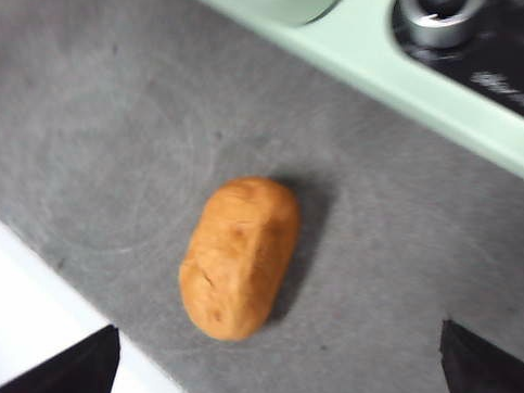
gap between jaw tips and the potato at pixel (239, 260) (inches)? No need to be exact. About 5 in.
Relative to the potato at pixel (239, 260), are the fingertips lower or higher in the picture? Lower.
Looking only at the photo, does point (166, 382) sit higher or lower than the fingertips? Lower.
